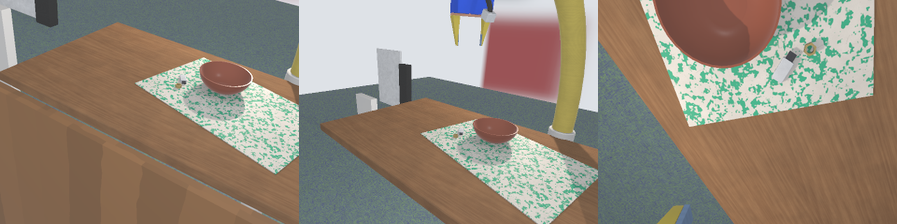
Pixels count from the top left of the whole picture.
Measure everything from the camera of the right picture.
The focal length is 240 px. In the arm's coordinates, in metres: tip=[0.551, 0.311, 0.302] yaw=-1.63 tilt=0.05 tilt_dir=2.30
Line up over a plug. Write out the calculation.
Plug: at (784, 67)
Spot straight below the gripper: (784, 64)
Error right in the picture ≈ 0.000 m
Error up in the picture ≈ -0.005 m
Picture right, in the arm's axes = (cos(yaw), sin(yaw)) = (cos(-1.63), sin(-1.63)) = (-0.059, -0.998)
Picture up, in the arm's axes = (-sin(yaw), cos(yaw)) = (0.998, -0.059)
Move = error right * picture right + error up * picture up = 0.000 * (-0.059, -0.998) + (-0.005) * (0.998, -0.059) = (-0.005, 0.000) m
Target = tip + move = (0.551, 0.311) + (-0.005, 0.000) = (0.546, 0.311) m
Length of the move = sqrt((-0.005)^2 + 0.000^2) = 0.005 m
Lined up before the move (within 0.02 m)? 0.005 < 0.02, so yes
